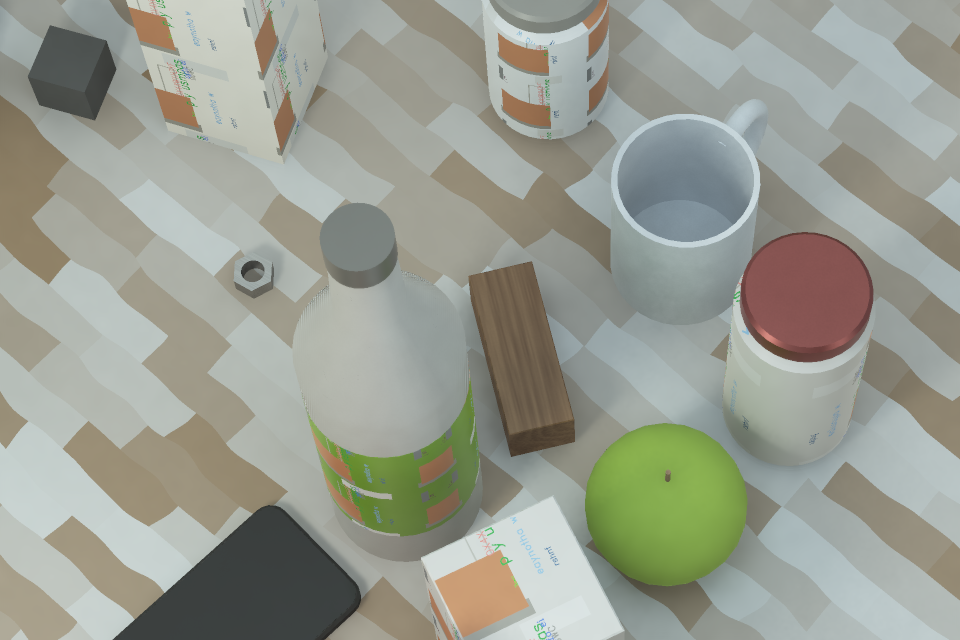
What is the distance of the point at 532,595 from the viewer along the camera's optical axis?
1183 millimetres

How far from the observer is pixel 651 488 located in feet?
4.15

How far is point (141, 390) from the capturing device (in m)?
1.37

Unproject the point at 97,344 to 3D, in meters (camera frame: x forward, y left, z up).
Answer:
(1.384, 0.196, -0.013)

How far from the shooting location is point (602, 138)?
1.42 metres

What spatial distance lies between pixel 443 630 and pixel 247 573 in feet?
0.41

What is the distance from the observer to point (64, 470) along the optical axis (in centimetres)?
135.8

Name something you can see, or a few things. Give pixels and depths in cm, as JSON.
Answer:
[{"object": "nut", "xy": [248, 265], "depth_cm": 139.1}, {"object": "mug", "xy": [686, 203], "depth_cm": 139.7}]

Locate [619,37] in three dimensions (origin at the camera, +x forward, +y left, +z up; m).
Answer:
(1.441, -0.075, 0.151)

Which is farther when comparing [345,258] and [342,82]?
[342,82]

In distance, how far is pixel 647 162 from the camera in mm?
1347

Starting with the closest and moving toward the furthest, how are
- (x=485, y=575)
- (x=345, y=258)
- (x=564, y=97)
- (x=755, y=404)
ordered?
(x=345, y=258) < (x=485, y=575) < (x=755, y=404) < (x=564, y=97)

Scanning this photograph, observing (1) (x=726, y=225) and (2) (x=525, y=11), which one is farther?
(1) (x=726, y=225)

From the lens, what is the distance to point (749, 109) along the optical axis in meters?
1.33

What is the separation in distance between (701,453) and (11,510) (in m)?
0.35

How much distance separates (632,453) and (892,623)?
15.6 cm

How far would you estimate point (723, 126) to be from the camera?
1.31 meters

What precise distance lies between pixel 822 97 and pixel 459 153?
0.636ft
